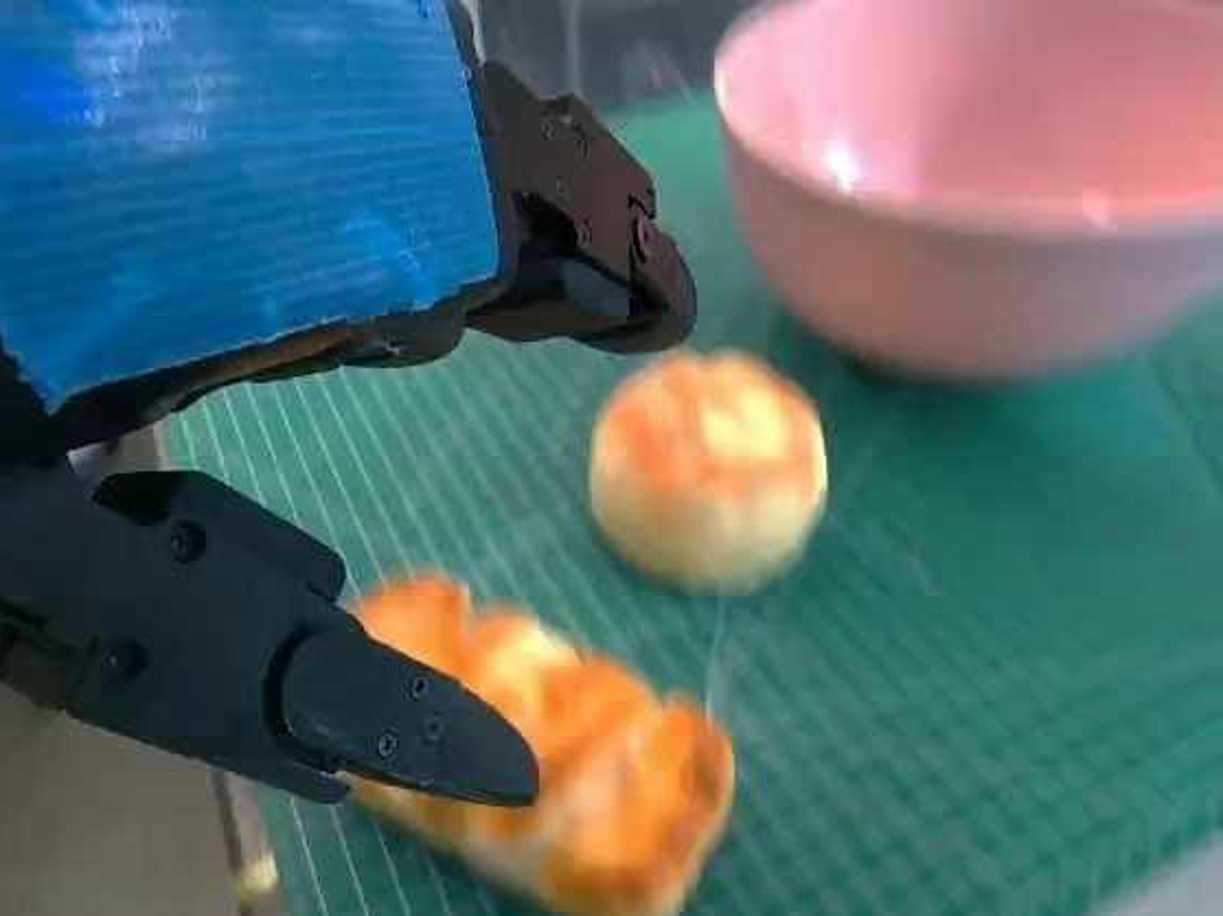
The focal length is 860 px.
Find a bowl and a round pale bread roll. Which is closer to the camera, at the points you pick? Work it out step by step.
Bowl: at (976, 185), depth ≈ 36.7 cm
Round pale bread roll: at (709, 470), depth ≈ 24.5 cm
Depths: 24.5 < 36.7
Closer to the camera: round pale bread roll
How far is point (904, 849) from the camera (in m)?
0.218
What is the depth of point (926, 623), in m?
0.261
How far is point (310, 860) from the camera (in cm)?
22.8
